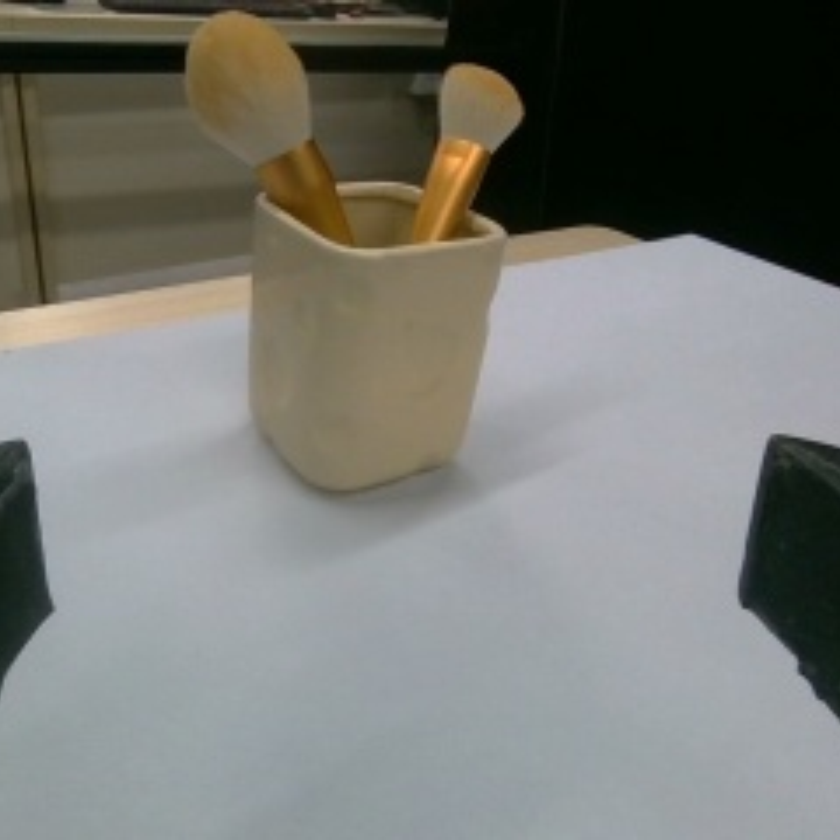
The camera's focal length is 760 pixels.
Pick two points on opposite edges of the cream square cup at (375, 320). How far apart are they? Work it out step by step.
True size ≈ 13.4 cm
Edges: (367, 483), (382, 182)
Size in pixels = √((382 - 367)² + (483 - 182)²) = 301 px
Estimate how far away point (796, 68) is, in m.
1.014
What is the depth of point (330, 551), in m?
0.291
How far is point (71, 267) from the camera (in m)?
1.528
